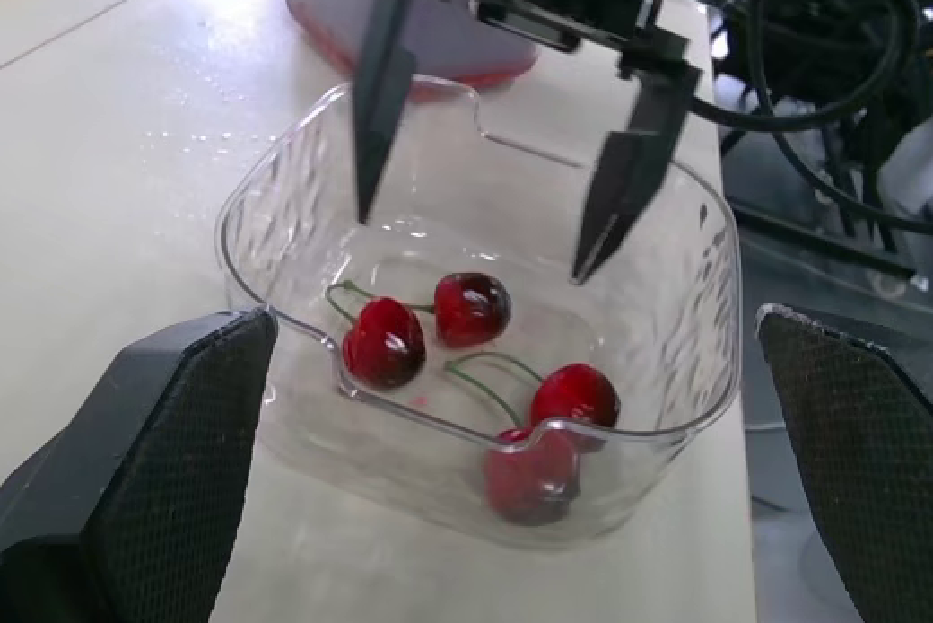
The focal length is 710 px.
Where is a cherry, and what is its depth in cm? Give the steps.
Position in the image: (474, 302)
Endpoints: (435, 310), (510, 310)
Apparent size = 510 - 435 = 75 px
True size ≈ 2.9 cm
Depth = focal length · true size / apparent size = 710 · 2.9 / 75 = 27.5 cm
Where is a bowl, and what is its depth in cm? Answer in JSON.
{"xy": [661, 345], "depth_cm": 28.7}
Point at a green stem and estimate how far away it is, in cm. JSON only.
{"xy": [474, 356], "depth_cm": 27.5}
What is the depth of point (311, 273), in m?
0.29
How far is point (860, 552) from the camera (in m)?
0.08
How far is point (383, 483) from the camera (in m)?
0.22
